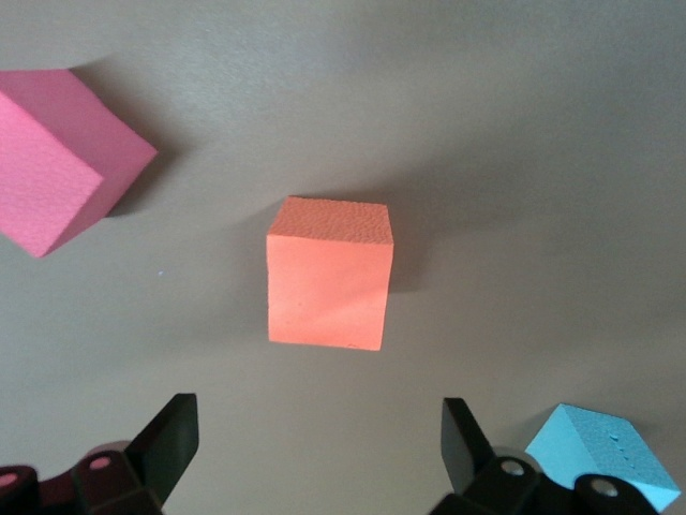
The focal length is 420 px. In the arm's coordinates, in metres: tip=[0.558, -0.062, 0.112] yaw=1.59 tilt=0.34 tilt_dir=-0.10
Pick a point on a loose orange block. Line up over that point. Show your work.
Loose orange block: at (328, 277)
Going straight down, the gripper lands at: (330, 335)
Offset right in the picture ≈ 0.001 m
Offset up in the picture ≈ 0.034 m
Picture right, in the arm's axes = (cos(yaw), sin(yaw)) = (cos(1.59), sin(1.59)) = (-0.019, 1.000)
Picture up, in the arm's axes = (-sin(yaw), cos(yaw)) = (-1.000, -0.019)
Move = offset right × picture right + offset up × picture up = 0.001 × (-0.019, 1.000) + 0.034 × (-1.000, -0.019) = (-0.034, 0.000) m
Target = tip + move = (0.558, -0.062) + (-0.034, 0.000) = (0.524, -0.062) m
Distance to move = √((-0.034)² + 0.000²) = 0.034 m
Lined up already (within 0.02 m)? 0.034 ≥ 0.02, so no
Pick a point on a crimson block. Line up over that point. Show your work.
Crimson block: at (54, 161)
Going straight down, the gripper lands at: (330, 335)
Offset right in the picture ≈ -0.119 m
Offset up in the picture ≈ 0.092 m
Picture right, in the arm's axes = (cos(yaw), sin(yaw)) = (cos(1.59), sin(1.59)) = (-0.019, 1.000)
Picture up, in the arm's axes = (-sin(yaw), cos(yaw)) = (-1.000, -0.019)
Move = offset right × picture right + offset up × picture up = -0.119 × (-0.019, 1.000) + 0.092 × (-1.000, -0.019) = (-0.090, -0.121) m
Target = tip + move = (0.558, -0.062) + (-0.090, -0.121) = (0.468, -0.183) m
Distance to move = √((-0.090)² + (-0.121)²) = 0.151 m
Lined up already (within 0.02 m)? 0.151 ≥ 0.02, so no
